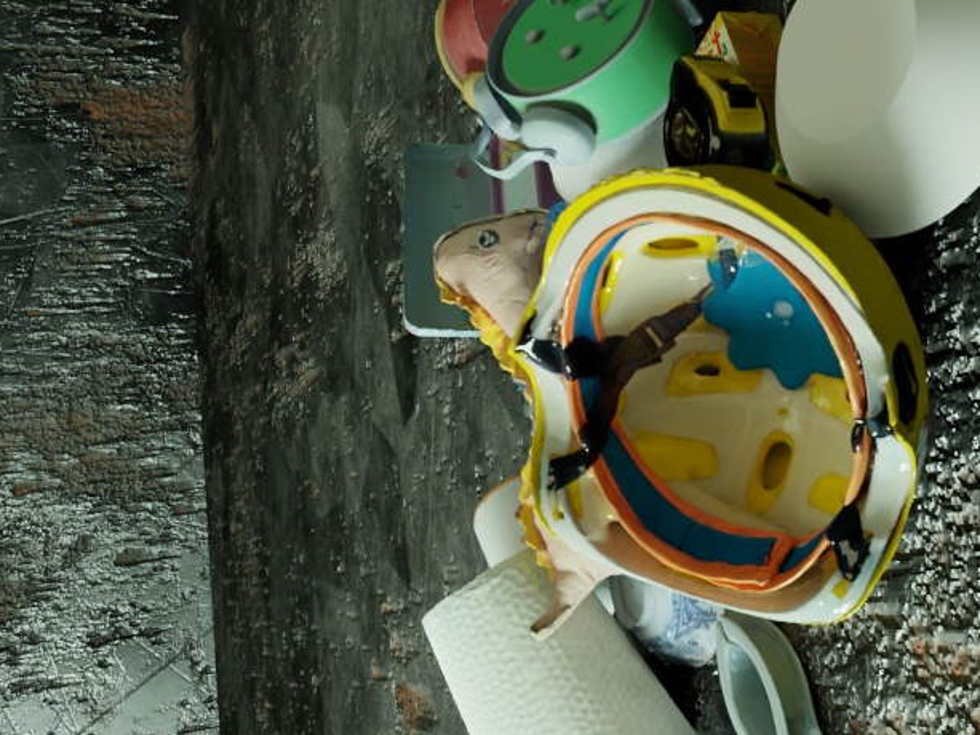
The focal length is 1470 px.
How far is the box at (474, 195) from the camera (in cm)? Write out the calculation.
Edges: (475, 139), (475, 338)
True size ≈ 15.3 cm
Apparent size = 338 − 139 = 199 px
Distance = focal length × true size ÷ apparent size = 1470 × 15.3 ÷ 199 = 113.0 cm
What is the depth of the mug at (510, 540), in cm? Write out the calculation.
Edges: (500, 482), (610, 615)
True size ≈ 13.0 cm
Apparent size = √((610 − 500)² + (615 − 482)²) = 173 px
Distance = focal length × true size ÷ apparent size = 1470 × 13.0 ÷ 173 = 110.5 cm
